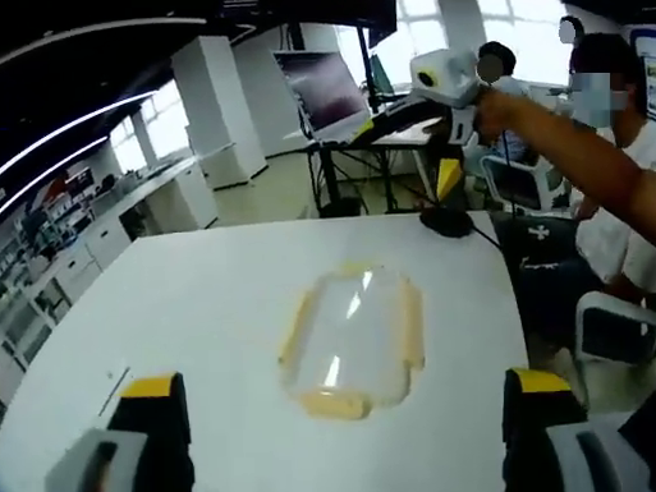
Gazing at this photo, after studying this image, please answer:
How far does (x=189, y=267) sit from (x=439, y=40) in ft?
15.525

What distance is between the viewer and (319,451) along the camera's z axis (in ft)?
0.658

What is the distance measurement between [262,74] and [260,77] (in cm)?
6.9

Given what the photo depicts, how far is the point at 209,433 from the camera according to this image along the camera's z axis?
23.2cm

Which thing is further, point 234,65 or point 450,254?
point 234,65

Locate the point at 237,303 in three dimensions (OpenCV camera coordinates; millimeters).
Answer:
(-151, 94, 422)

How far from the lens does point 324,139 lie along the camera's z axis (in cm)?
57.0

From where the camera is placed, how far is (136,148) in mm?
4612

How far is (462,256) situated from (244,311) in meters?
0.348

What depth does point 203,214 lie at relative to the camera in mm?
2770

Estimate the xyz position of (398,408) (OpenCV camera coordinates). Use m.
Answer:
(0.066, 0.158, 0.221)

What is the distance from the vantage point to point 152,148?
4594 millimetres

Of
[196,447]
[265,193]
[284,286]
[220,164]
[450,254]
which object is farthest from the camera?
[220,164]

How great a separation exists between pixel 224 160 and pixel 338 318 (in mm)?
4025

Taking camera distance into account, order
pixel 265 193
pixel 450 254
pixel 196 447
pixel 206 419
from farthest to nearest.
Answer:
pixel 265 193
pixel 450 254
pixel 206 419
pixel 196 447

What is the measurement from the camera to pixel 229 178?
393.1 cm

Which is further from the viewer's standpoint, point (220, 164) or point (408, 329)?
point (220, 164)

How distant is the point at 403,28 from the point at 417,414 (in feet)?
16.040

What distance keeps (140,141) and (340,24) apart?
6011 mm

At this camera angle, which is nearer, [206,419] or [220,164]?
[206,419]

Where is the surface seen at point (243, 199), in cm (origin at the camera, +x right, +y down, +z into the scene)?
(-109.0, -59.3, 332.7)

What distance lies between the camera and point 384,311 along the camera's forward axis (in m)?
0.331

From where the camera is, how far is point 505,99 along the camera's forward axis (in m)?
0.273
